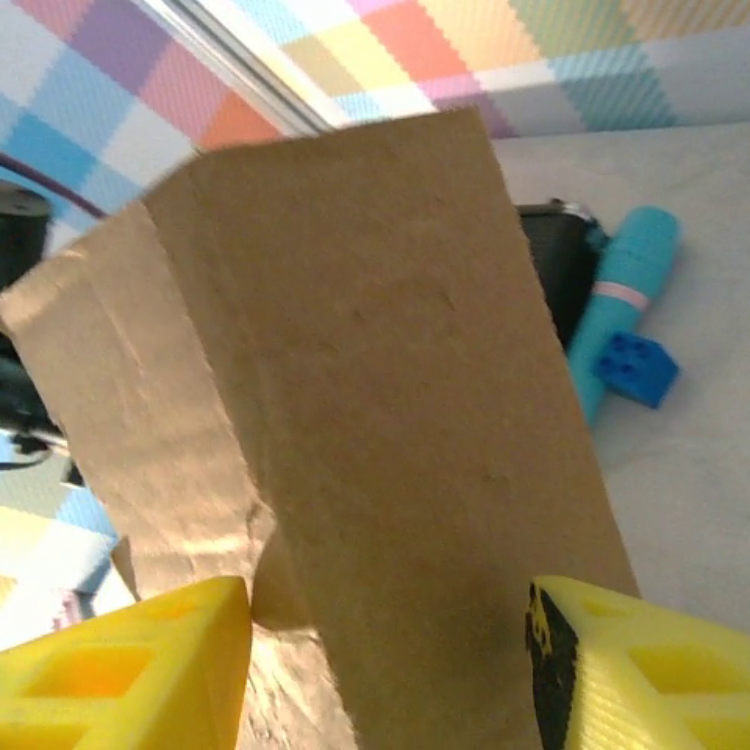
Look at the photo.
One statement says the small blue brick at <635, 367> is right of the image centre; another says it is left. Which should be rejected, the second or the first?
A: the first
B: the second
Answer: B
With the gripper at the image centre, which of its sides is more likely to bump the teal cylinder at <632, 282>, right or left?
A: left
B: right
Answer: B
